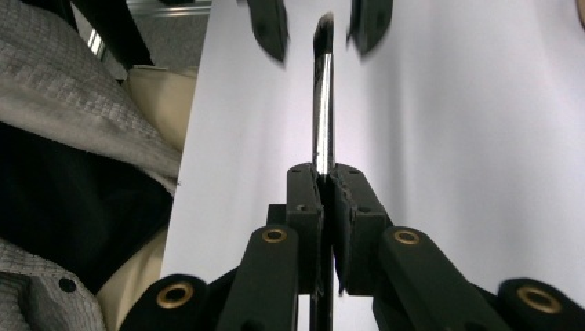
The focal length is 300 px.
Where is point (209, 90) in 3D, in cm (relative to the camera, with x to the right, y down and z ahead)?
(-7.0, -6.3, 25.0)

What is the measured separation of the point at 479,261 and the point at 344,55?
17.5 cm

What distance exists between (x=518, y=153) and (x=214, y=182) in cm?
20.9

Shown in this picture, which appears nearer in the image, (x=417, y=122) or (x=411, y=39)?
(x=417, y=122)

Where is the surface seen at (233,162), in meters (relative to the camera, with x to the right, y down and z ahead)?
(-0.044, -0.002, 0.225)

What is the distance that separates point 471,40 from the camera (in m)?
0.232

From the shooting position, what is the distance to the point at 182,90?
371 millimetres

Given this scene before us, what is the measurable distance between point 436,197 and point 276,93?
14.0 cm

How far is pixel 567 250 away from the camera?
174 millimetres

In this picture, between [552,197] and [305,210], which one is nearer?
[305,210]

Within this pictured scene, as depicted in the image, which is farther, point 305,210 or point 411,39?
point 411,39

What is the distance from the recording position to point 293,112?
0.233 metres

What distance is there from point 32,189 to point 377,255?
318 millimetres

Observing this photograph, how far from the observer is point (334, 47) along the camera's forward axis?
24.8cm

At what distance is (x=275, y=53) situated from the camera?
0.093 m

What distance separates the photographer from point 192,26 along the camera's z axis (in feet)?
4.030

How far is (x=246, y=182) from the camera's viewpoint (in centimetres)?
21.8
